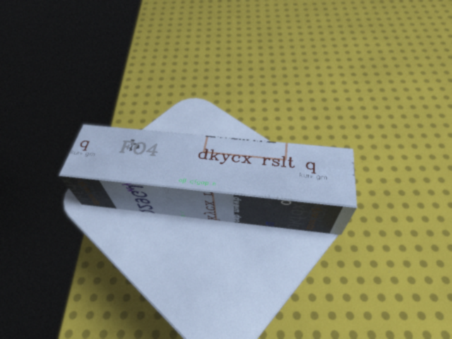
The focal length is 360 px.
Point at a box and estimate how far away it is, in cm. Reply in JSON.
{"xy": [213, 178], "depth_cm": 21.0}
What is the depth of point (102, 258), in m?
0.367
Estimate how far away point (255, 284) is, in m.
0.213
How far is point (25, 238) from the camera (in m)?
1.069
